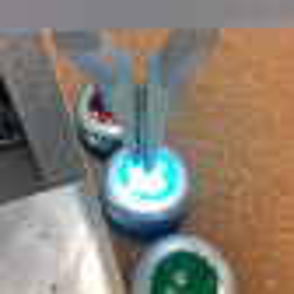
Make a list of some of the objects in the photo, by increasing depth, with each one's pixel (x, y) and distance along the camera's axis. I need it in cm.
- green button light: [183, 271]; 23.2 cm
- glowing blue button light: [155, 183]; 26.2 cm
- red button light: [99, 113]; 30.1 cm
- silver metal frame: [40, 253]; 69.5 cm

